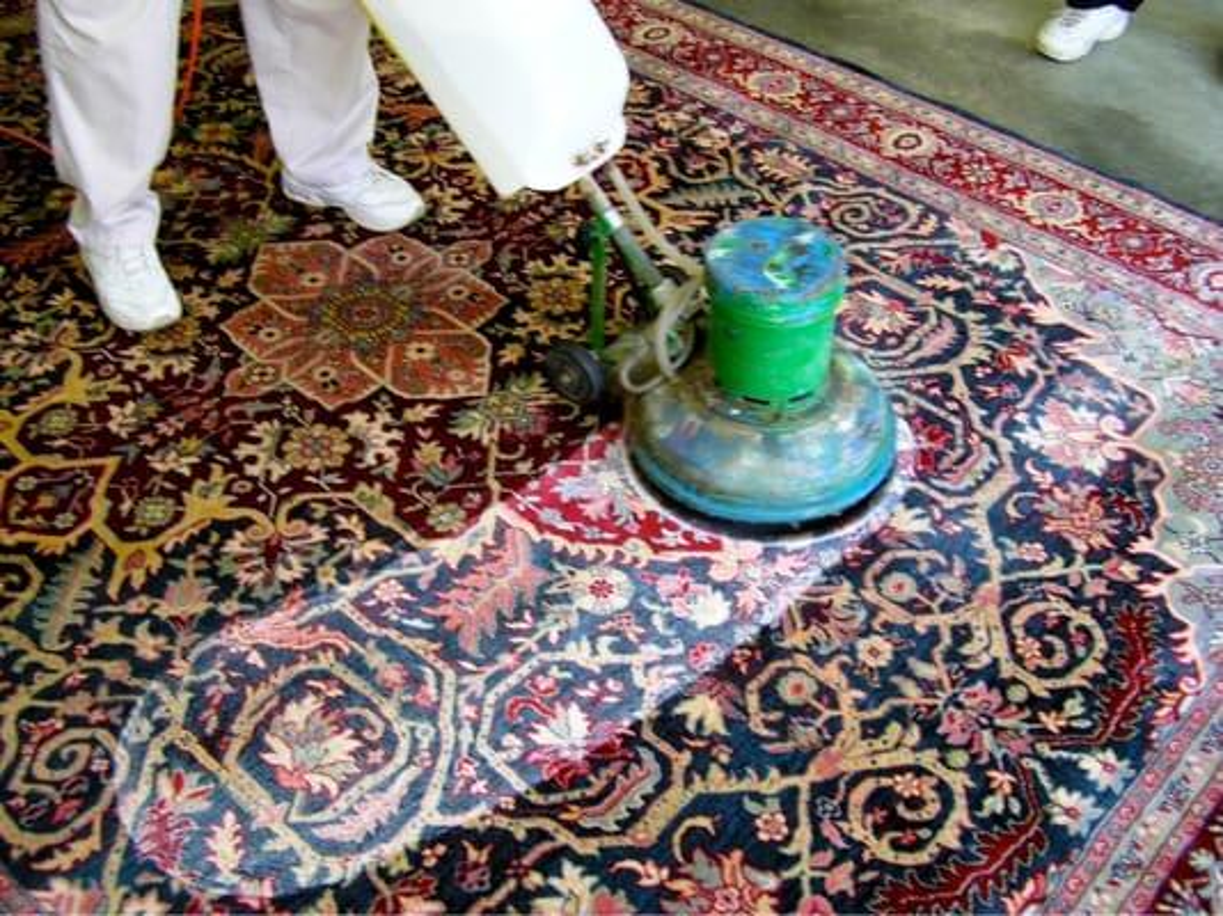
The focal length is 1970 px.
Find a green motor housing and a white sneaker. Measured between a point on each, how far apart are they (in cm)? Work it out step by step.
Green motor housing: pixel (768, 390), depth ≈ 287.3 cm
White sneaker: pixel (363, 198), depth ≈ 352.6 cm
Difference across the image ≈ 76.7 cm
Depth difference = 352.6 − 287.3 = 65.3 cm
Distance = √(difference across the image² + depth difference²) = √(76.7² + 65.3²) = 100.7 cm
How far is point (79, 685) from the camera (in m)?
2.81
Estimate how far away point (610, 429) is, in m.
3.15
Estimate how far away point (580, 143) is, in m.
2.74
